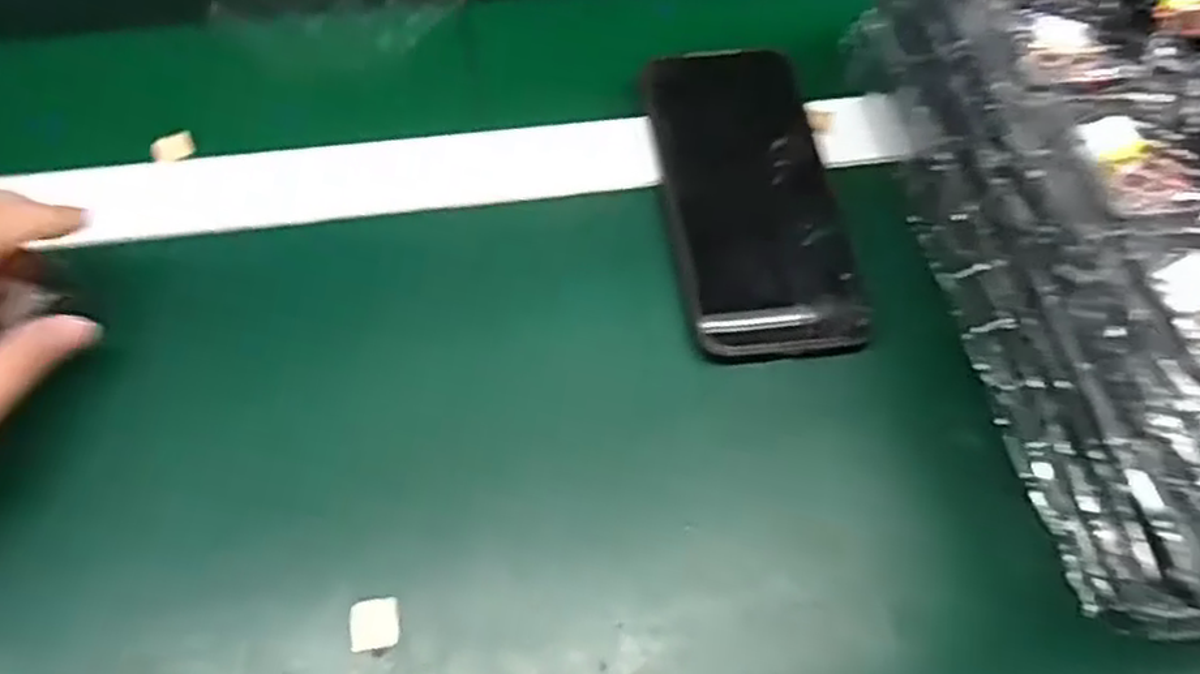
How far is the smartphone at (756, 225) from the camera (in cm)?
40.8
